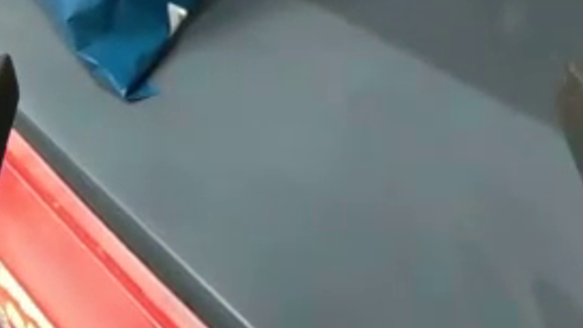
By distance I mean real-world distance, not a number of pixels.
The direct distance between pixel <191, 176> and pixel <329, 106> works out to 0.06 metres.
The distance from the camera to pixel <329, 106> is 0.25 metres.
Of pixel <320, 1> and pixel <191, 176>, the more remote from the camera is pixel <320, 1>.
In this image, the depth of pixel <393, 33> is roughly 0.29 metres.
Along the camera's viewing axis, pixel <549, 31> is 0.30 metres out.
